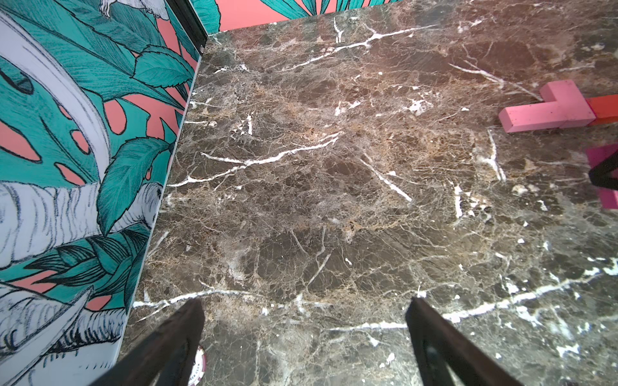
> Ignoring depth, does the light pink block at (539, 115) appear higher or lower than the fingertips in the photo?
higher
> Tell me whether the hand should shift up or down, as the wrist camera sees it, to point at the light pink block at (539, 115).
up
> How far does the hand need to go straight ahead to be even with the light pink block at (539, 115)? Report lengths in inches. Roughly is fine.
9 in
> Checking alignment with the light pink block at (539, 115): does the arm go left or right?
right
